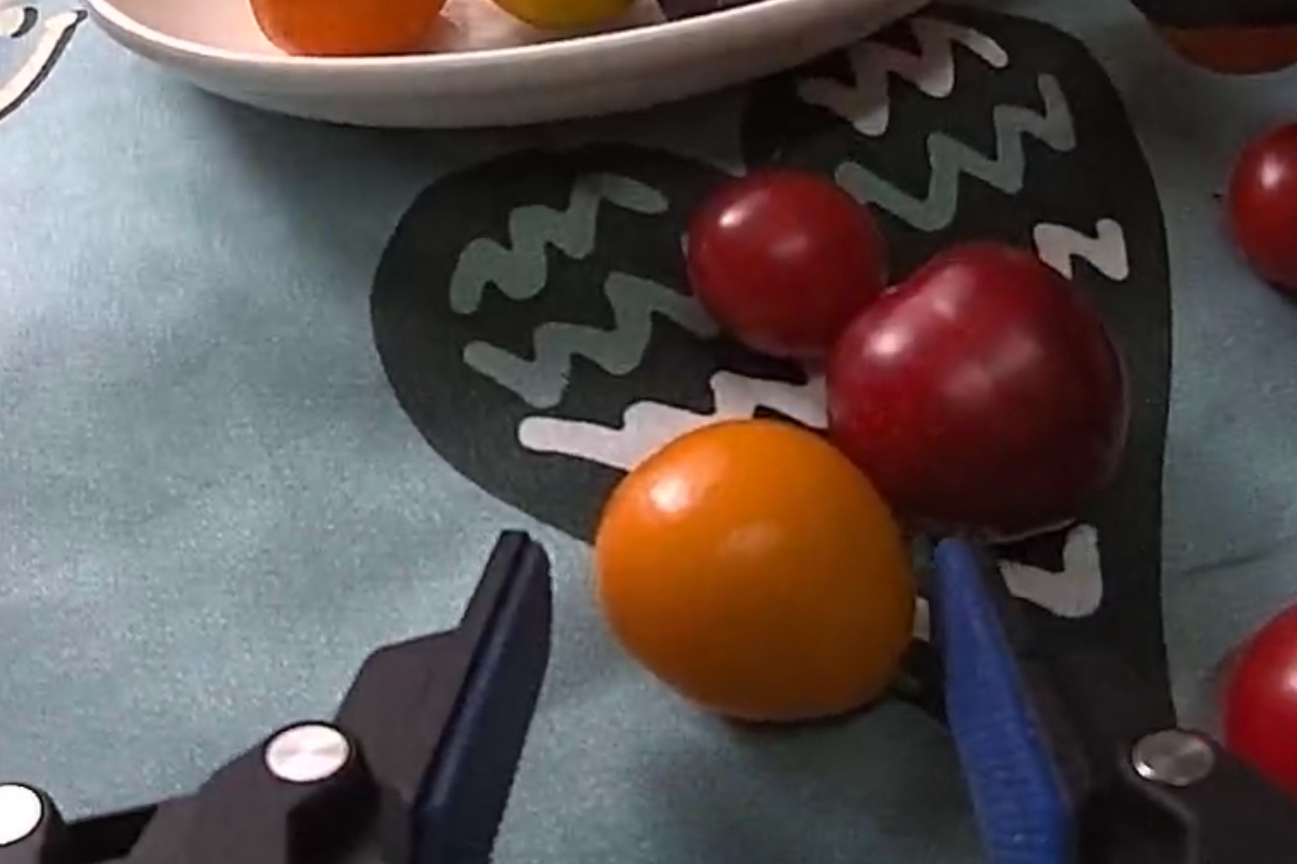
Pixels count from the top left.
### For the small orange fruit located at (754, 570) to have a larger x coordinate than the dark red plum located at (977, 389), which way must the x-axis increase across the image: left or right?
left

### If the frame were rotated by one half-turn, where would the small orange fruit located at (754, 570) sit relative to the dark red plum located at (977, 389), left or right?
right

